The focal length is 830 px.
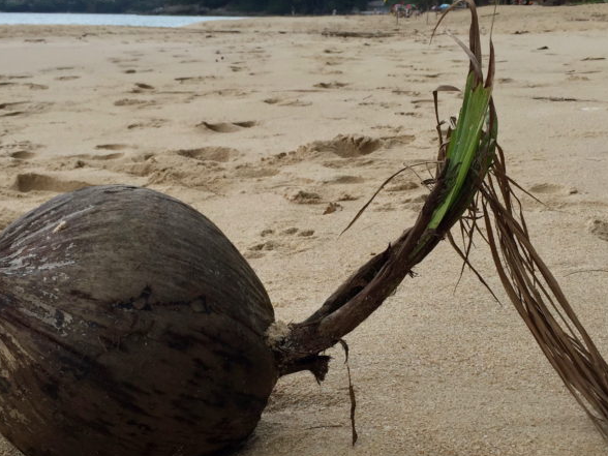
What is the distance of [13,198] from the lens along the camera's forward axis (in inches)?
142

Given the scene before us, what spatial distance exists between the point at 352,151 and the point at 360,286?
2820 millimetres

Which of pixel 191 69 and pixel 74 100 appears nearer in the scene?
pixel 74 100

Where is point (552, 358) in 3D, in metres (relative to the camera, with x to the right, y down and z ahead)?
(0.42, 0.22, 1.45)

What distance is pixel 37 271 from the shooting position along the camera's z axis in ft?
4.69

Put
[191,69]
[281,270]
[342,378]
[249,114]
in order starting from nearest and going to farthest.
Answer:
[342,378] < [281,270] < [249,114] < [191,69]

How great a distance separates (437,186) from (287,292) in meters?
1.21

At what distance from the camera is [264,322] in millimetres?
1582

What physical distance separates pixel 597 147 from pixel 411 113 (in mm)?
1450

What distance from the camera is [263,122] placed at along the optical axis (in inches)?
200

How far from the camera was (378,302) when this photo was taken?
1.44 m

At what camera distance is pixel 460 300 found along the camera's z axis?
2.26m

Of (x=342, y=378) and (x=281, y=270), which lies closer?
(x=342, y=378)

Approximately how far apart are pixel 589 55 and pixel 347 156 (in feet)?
16.9

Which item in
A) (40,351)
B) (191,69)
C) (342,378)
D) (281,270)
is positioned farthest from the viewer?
(191,69)

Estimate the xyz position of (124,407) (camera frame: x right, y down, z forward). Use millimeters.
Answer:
(-301, 302, 1380)

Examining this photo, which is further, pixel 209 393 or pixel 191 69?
pixel 191 69

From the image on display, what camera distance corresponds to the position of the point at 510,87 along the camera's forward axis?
6.21 m

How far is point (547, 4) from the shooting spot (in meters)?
29.2

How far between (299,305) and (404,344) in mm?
414

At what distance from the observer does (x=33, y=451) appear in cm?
144

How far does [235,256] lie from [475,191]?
0.54 metres

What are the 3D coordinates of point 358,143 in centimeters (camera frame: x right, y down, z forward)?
(28, -44, 432)
